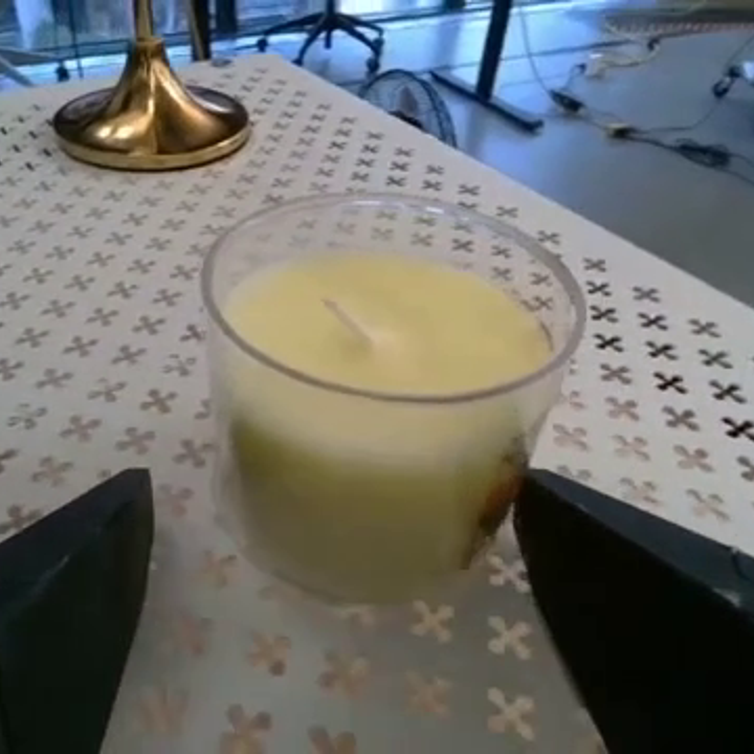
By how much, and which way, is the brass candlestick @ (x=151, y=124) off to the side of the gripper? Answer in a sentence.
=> The side-to-side move that centers the gripper on the brass candlestick @ (x=151, y=124) is 2.1 inches left.
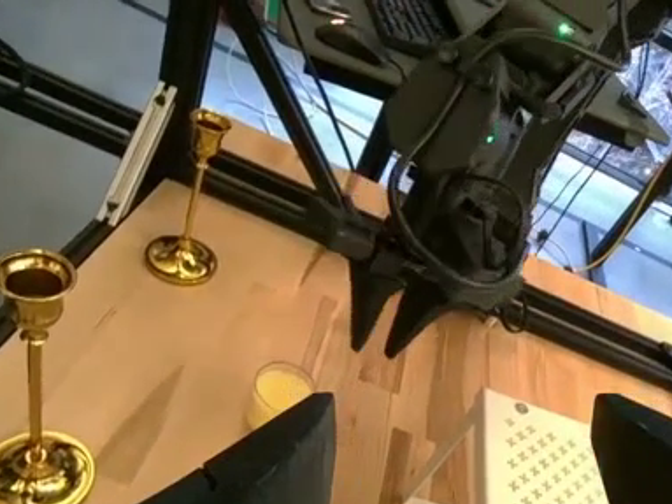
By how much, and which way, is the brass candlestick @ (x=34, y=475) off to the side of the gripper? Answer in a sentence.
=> The side-to-side move that centers the gripper on the brass candlestick @ (x=34, y=475) is 10.3 inches left.
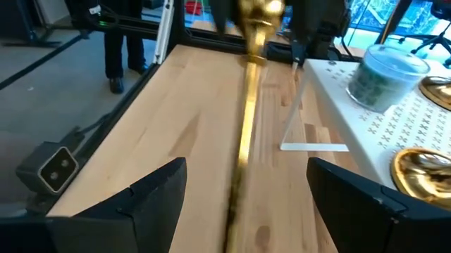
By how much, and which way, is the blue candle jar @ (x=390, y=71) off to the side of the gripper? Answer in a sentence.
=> The side-to-side move that centers the gripper on the blue candle jar @ (x=390, y=71) is 4.9 inches right.
